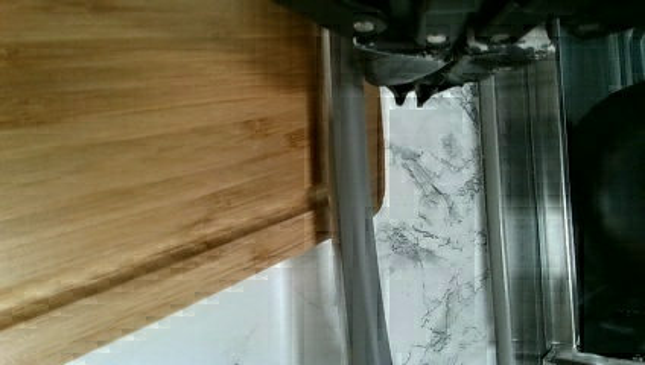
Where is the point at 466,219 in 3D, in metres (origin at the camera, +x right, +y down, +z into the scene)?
(0.091, 0.028, 0.313)

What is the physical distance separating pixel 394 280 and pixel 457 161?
0.099 m

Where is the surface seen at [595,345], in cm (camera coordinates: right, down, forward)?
(17.2, 10.9, 30.4)

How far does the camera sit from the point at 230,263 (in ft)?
0.525

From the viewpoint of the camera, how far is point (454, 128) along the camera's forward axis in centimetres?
31.2

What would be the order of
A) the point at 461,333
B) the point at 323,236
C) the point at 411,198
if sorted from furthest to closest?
the point at 461,333
the point at 411,198
the point at 323,236

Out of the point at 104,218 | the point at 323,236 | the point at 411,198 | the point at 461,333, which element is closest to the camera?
the point at 104,218

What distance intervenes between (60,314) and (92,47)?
7.3 cm

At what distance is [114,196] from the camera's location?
0.135 meters

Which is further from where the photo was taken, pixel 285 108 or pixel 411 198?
pixel 411 198

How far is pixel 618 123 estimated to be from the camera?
0.313m

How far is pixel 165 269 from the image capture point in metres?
0.144

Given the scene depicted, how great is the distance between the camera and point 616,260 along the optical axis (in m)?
0.310

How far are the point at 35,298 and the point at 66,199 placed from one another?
0.026 meters

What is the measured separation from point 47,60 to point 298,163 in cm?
9.1

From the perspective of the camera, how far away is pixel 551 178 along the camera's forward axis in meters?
0.307

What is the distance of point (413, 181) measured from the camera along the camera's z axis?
0.900 feet

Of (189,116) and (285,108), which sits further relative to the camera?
(285,108)

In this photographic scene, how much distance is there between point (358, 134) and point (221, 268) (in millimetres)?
70

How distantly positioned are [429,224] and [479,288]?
0.233 ft

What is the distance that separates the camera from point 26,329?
11.8cm

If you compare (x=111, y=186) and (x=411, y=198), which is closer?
(x=111, y=186)

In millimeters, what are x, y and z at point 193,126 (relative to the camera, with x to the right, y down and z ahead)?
(-44, -17, 153)
